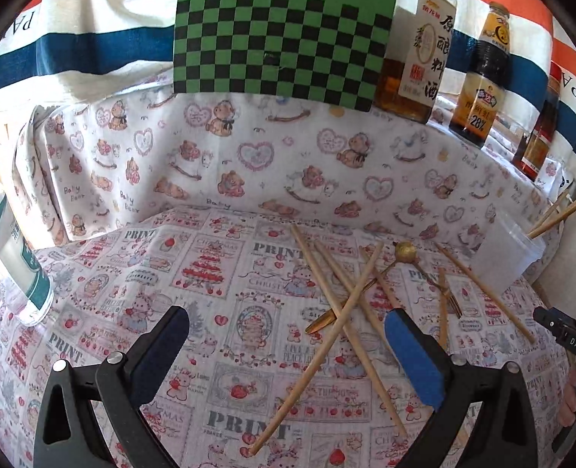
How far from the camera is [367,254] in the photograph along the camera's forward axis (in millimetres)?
246

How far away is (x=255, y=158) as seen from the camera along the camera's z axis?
225 millimetres

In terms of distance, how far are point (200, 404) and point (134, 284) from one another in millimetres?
123

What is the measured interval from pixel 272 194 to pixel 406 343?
0.201 metres

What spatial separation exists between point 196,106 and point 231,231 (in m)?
0.139

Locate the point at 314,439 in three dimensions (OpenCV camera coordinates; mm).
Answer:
(18, 135, 108)

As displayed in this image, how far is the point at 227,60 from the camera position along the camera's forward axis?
0.146m

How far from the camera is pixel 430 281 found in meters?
0.232

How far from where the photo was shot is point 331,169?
228mm

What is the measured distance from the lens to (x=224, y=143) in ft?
0.702

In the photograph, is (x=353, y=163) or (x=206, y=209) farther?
(x=206, y=209)

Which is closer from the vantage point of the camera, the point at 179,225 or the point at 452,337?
the point at 452,337

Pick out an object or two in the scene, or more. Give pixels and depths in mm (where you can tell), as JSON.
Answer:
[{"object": "labelled jar", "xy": [17, 269]}, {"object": "gold fork", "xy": [453, 303], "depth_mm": 206}, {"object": "green checkered board", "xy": [283, 45], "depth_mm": 137}, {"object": "gold spoon", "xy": [405, 250], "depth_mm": 253}]

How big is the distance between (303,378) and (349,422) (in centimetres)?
4.9

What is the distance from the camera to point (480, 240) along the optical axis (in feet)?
0.926

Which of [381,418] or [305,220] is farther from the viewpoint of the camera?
[305,220]

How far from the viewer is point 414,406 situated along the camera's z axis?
12.5 cm

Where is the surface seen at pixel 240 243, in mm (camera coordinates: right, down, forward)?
(-50, 10, 239)
